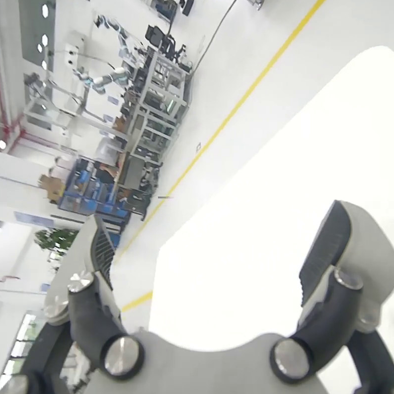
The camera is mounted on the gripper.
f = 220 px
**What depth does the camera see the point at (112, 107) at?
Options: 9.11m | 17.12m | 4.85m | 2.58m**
4.85m

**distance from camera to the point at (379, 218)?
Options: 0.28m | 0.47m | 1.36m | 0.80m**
0.28m

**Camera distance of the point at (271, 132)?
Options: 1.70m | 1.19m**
1.70m

